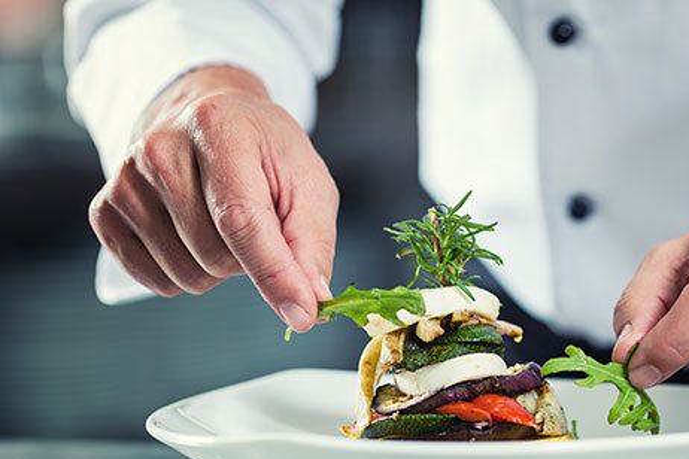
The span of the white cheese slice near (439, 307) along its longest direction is 60 millimeters.
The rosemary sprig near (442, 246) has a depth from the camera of 680 millimeters.
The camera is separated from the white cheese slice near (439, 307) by 658 millimeters.
